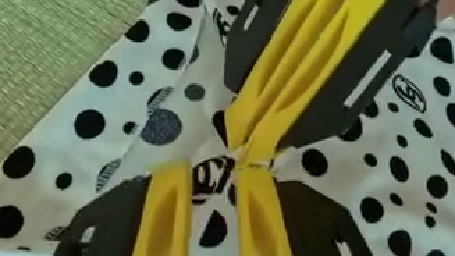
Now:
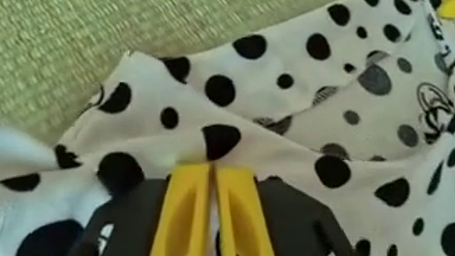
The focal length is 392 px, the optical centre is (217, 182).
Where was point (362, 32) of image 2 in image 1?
[133, 77]
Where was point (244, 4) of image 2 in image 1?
[3, 106]
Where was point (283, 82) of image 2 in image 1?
[53, 179]
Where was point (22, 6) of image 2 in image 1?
out of view
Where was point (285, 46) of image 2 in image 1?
[47, 139]
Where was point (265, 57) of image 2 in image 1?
[29, 161]
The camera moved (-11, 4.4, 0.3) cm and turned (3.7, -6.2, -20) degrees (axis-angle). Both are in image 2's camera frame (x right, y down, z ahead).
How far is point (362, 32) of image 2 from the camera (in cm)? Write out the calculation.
In image 1: (133, 77)
Lens distortion: too large to triangulate
Depth ≈ 26.4 cm
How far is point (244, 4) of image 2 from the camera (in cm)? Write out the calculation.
In image 1: (3, 106)
Lens distortion: too large to triangulate
Depth ≈ 24.8 cm
